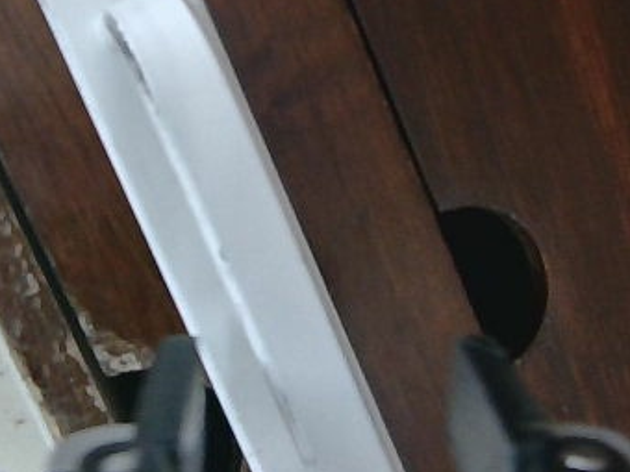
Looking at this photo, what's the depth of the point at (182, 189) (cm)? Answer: I'd say 15.8 centimeters.
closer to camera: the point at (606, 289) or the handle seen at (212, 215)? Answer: The nearer one is the handle seen at (212, 215).
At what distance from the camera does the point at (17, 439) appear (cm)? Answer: I'd say 18.1 centimeters.
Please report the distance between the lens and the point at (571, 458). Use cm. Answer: Maybe 11.2 centimeters.
